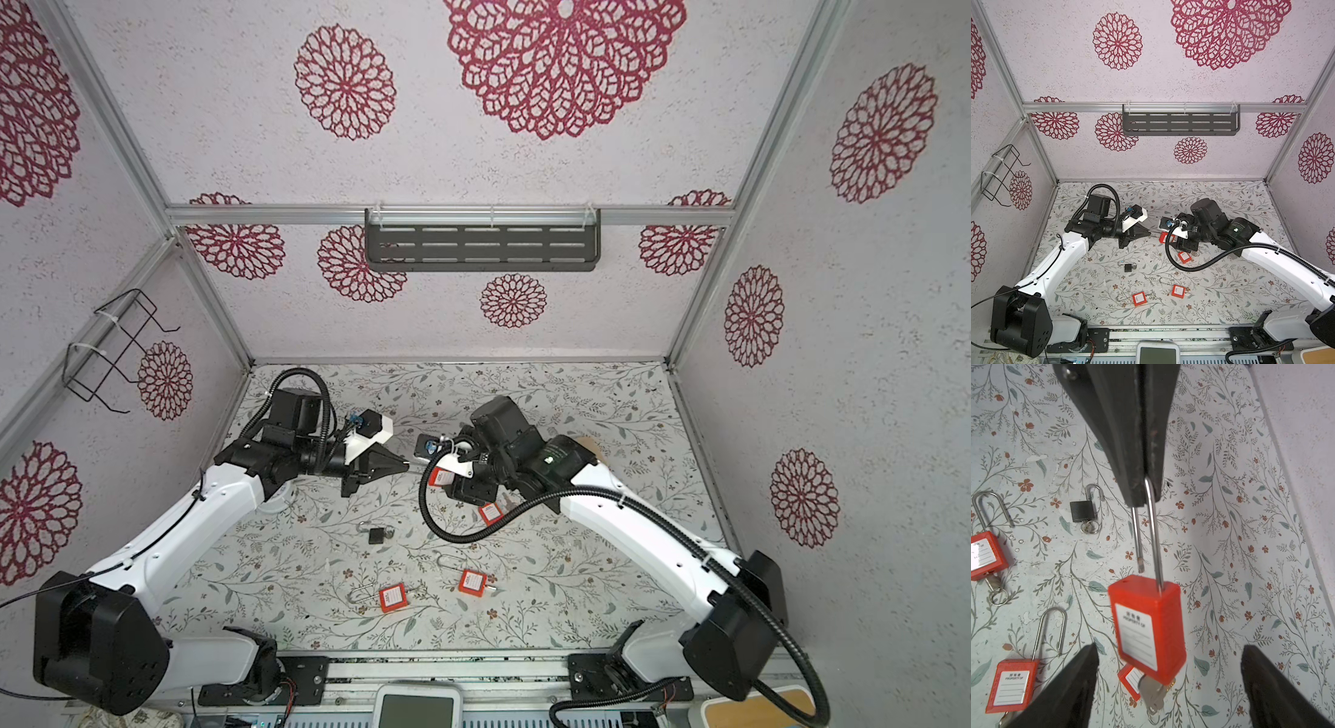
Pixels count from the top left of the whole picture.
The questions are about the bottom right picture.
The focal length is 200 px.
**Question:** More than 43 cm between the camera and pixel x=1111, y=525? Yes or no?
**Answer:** No

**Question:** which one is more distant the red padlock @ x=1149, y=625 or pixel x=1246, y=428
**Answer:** Pixel x=1246, y=428

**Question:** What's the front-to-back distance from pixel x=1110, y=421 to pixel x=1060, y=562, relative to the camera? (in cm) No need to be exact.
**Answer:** 23 cm

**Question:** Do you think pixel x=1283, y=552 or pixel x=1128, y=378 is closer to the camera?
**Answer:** Pixel x=1128, y=378

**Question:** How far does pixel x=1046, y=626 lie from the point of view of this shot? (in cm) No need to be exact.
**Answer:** 29 cm

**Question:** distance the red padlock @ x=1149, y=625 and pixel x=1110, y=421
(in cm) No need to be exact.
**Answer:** 9 cm

